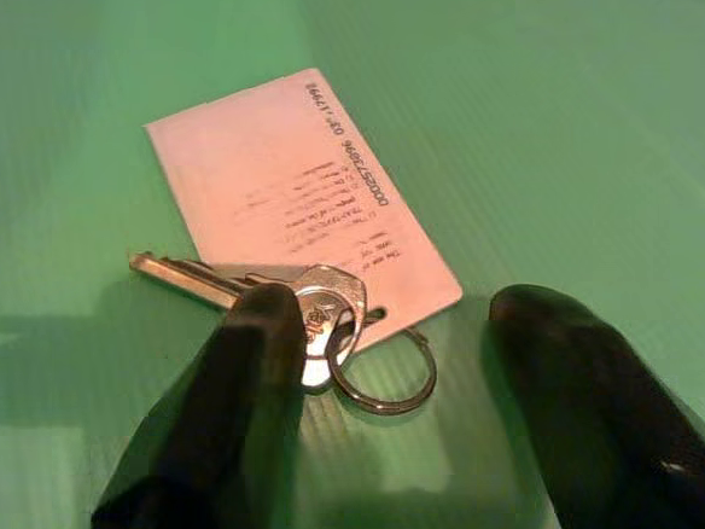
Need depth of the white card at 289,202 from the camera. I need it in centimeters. About 12.3 cm.
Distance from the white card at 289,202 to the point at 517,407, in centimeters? 7.1 cm
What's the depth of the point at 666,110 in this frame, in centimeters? Close to 14.1 cm.
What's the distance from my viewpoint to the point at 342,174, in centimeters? Estimated at 12.7 cm.
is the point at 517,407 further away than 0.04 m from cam yes
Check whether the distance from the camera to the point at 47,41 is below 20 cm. yes
